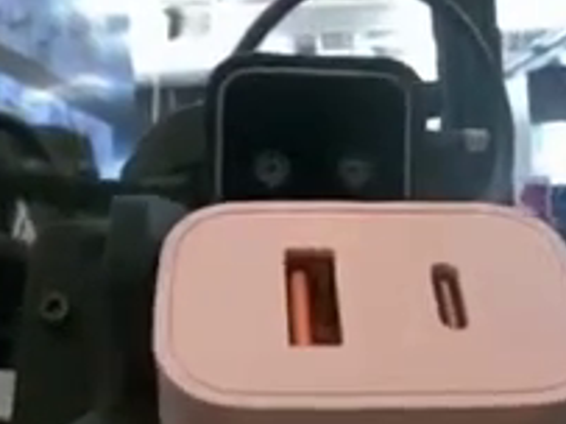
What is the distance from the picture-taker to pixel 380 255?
9.2cm

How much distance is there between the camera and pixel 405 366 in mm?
85

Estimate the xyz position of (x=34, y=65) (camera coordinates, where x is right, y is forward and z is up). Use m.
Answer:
(-0.301, 1.108, 0.176)

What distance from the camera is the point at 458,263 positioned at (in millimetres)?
92

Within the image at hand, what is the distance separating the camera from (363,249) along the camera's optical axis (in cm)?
9.3

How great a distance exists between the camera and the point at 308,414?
83 mm

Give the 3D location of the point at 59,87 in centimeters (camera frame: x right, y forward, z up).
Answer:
(-28.8, 117.8, 15.8)

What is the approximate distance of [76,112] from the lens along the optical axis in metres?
1.23

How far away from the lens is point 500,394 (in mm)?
83

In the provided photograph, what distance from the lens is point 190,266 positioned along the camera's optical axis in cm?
9.1

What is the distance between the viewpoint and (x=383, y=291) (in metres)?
0.09
